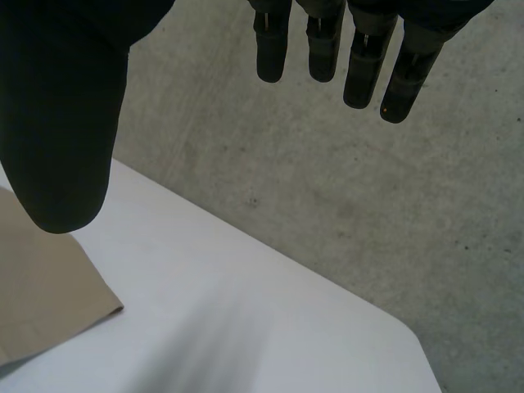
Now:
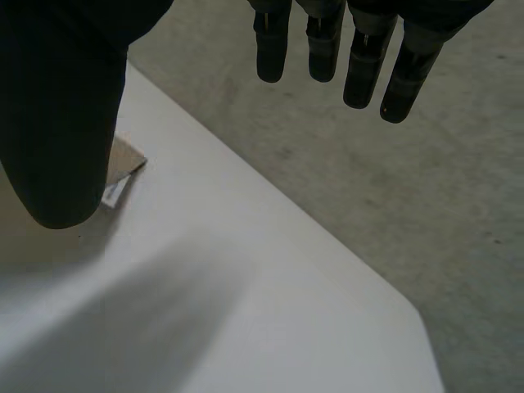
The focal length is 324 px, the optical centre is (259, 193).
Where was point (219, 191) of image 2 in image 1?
[193, 256]
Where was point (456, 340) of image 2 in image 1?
[455, 350]
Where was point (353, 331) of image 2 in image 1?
[346, 370]
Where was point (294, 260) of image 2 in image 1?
[276, 311]
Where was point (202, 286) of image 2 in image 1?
[184, 365]
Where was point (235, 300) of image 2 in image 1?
[219, 371]
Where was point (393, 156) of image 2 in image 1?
[353, 187]
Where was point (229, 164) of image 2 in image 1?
[201, 224]
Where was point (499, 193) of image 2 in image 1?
[455, 203]
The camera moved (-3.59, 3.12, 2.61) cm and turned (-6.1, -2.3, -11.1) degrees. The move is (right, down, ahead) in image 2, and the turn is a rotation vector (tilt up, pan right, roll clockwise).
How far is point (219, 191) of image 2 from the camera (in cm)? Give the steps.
Same point in image 1: (193, 256)
Lens distortion: small
Without the rotation = (193, 256) rotated by (6.1, 2.3, 11.1) degrees = (200, 208)
Shift in x = 200 - 219 = -19 px
Pixels from centre = 200 - 259 = -59 px
Depth = (focal length · move right - pixels from centre · move ahead) / shift = (324 · (-3.59) - (-59) · 2.61) / (-19) = (-1163.16 - (-153.99)) / (-19) = -1009.17 / (-19) = 53.1 cm
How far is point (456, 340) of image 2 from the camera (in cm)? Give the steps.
Same point in image 1: (455, 350)
Lens distortion: small
Without the rotation = (455, 350) rotated by (6.1, 2.3, 11.1) degrees = (433, 347)
Shift in x = 433 - 456 = -23 px
Pixels from centre = 433 - 259 = 174 px
Depth = (focal length · move right - pixels from centre · move ahead) / shift = (324 · (-3.59) - 174 · 2.61) / (-23) = (-1163.16 - 454.14) / (-23) = -1617.3 / (-23) = 70.3 cm
